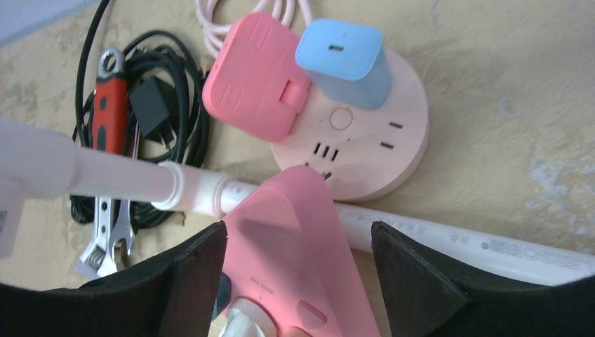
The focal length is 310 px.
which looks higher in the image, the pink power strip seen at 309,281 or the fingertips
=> The fingertips are higher in the image.
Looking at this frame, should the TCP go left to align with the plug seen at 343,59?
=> No.
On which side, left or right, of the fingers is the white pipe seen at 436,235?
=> Right.
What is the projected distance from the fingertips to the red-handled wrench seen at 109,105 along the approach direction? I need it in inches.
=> 6 inches.
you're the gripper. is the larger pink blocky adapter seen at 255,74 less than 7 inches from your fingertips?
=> Yes.
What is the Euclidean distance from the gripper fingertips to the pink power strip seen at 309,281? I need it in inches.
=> 1 inch.
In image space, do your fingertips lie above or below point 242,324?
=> The fingertips appear above point 242,324 in the picture.
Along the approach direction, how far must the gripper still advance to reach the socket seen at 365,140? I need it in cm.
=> 5 centimetres.
